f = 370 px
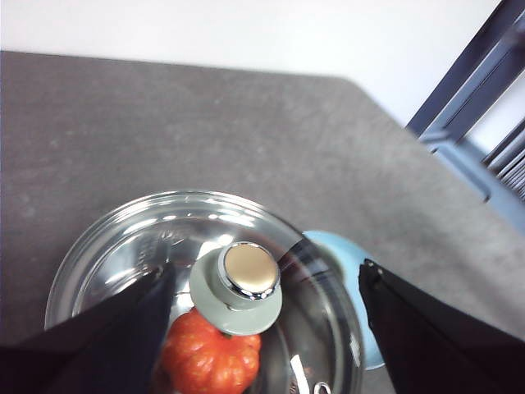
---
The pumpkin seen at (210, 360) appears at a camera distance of 28.1 centimeters.
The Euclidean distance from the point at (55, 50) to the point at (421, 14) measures 86.5 centimeters.
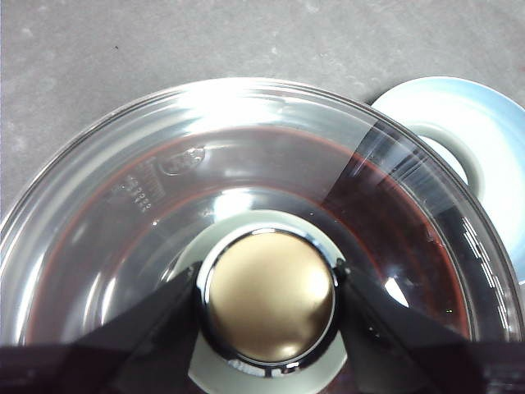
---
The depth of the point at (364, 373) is 9.8 centimeters.
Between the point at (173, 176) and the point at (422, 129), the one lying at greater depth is the point at (422, 129).
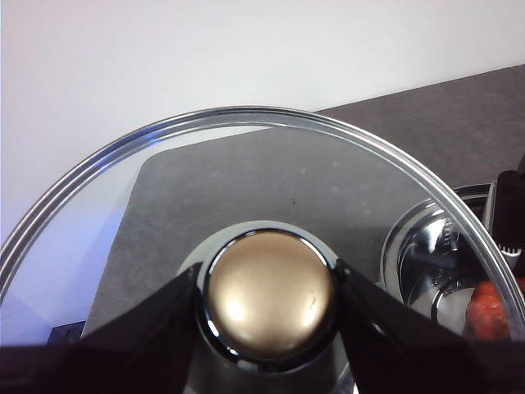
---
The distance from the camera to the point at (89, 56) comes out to 75.0 centimeters.
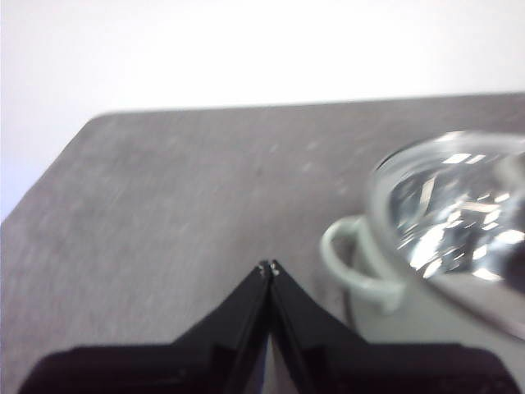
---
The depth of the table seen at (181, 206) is 50.3 centimeters.
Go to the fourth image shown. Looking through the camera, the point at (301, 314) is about 9.1 centimeters away.
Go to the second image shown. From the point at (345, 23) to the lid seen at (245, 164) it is 27.0 centimeters.
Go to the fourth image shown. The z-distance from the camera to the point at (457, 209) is 35.3 centimeters.
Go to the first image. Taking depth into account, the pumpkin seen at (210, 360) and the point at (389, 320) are 20.7 centimeters apart.
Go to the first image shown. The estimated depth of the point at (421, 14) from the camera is 98.0 centimeters.
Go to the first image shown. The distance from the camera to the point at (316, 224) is 60.1 centimeters.
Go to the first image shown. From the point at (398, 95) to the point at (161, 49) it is 79.5 centimeters.
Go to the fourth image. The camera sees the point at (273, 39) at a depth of 72.8 centimeters.
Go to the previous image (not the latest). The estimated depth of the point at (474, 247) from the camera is 16.5 centimeters.
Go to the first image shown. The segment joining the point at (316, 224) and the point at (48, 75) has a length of 49.2 centimeters.
